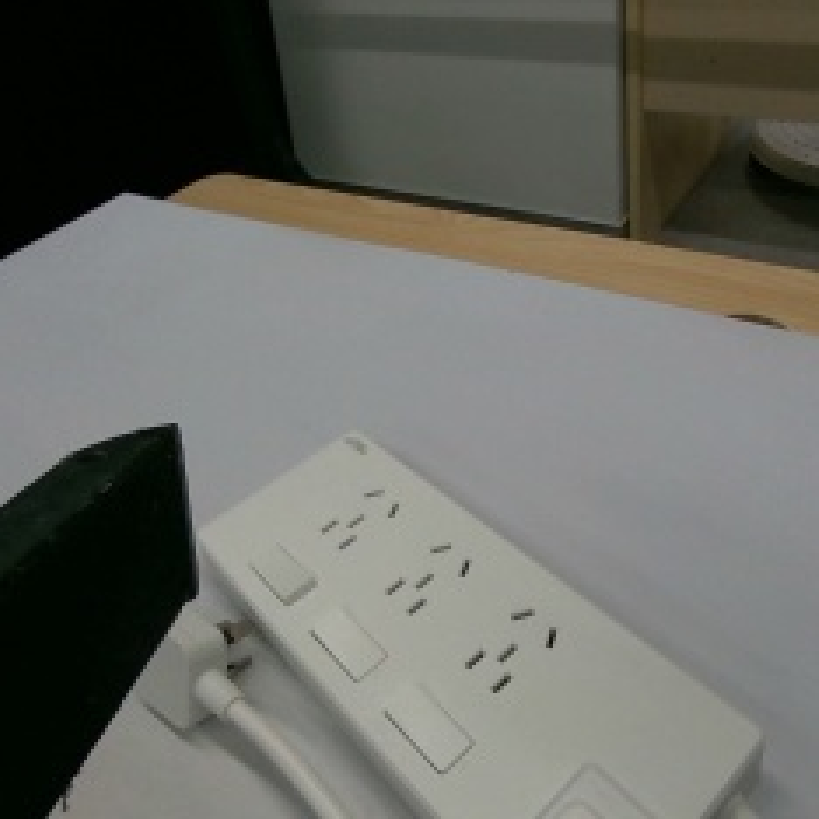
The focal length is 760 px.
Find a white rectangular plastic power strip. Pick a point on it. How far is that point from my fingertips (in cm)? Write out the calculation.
Where the fingertips would meet: pixel (542, 442), depth ≈ 11.2 cm
White rectangular plastic power strip: pixel (523, 715), depth ≈ 23.7 cm
Ahead = object depth − fingertip depth = 23.7 − 11.2 = 12.5 cm
Right of the fingertips ≈ 0.4 cm
Down from the fingertips ≈ 9.3 cm
Total distance = √(ahead² + right² + down²) = √(12.5² + 0.4² + 9.3²) = 15.6 cm
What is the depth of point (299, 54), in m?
1.702
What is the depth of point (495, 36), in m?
1.471
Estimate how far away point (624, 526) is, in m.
0.321
